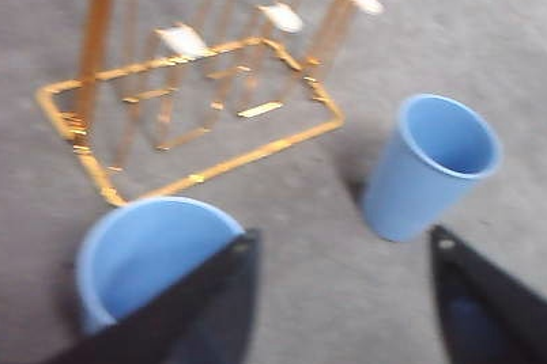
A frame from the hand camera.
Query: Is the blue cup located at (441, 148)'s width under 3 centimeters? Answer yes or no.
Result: No
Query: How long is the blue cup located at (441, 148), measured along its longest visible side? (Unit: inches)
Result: It measures roughly 4.8 inches.
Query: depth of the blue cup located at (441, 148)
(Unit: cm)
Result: About 50.4 centimeters from the camera.
